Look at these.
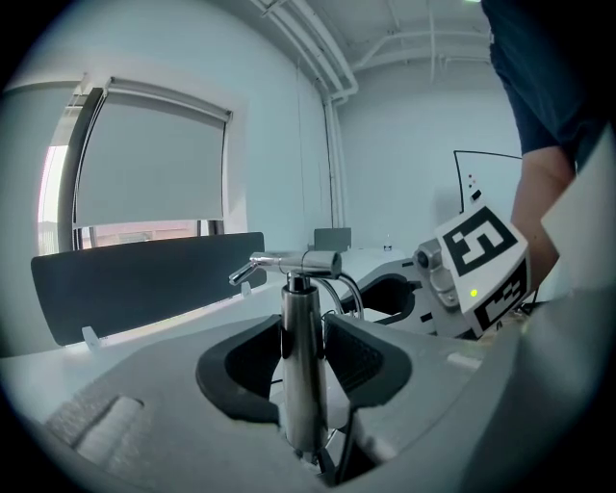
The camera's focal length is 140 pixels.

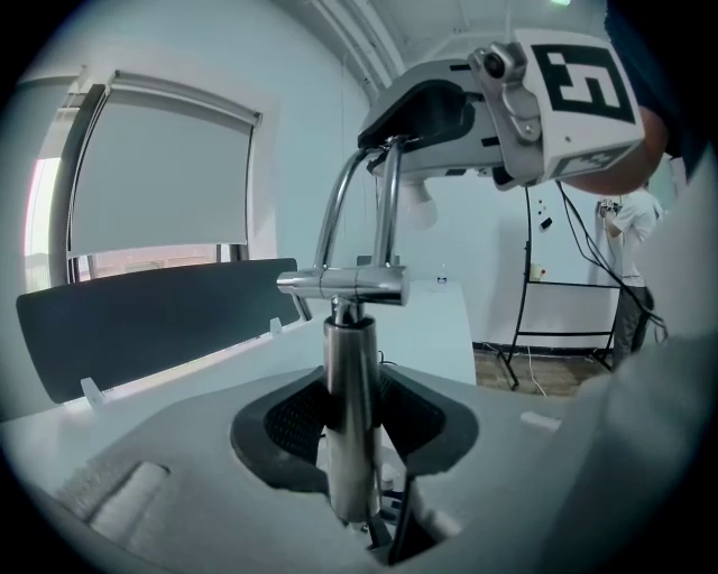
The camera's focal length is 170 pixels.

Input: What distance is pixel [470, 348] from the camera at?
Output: roughly 0.41 metres
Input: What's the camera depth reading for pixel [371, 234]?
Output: roughly 1.40 metres
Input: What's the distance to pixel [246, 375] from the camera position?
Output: roughly 0.33 metres
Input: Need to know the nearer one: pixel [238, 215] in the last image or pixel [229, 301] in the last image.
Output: pixel [229, 301] in the last image
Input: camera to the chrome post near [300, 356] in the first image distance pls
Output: roughly 0.09 metres
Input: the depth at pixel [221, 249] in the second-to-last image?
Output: roughly 0.48 metres
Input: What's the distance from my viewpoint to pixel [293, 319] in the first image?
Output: roughly 0.09 metres
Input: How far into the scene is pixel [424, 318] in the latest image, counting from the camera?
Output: roughly 0.65 metres
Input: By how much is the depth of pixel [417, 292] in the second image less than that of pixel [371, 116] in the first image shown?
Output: 0.26 metres
